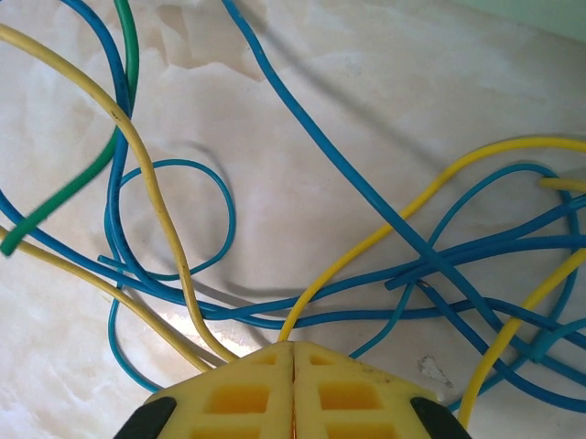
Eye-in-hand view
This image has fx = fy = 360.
From the lens, the point at <482, 273> is about 0.103 m away.
The estimated depth of the point at <366, 37> from the camera is 0.108 m.
The camera depth at the point at <154, 308> is 0.127 m.
Measured from the camera, the point at <387, 109> is 0.108 m away.
The camera sees the point at <318, 159> at a depth of 0.113 m.
The camera depth at the point at <277, 66> is 0.115 m.
Along the camera's viewing axis, the point at <533, 94> is 0.099 m out.
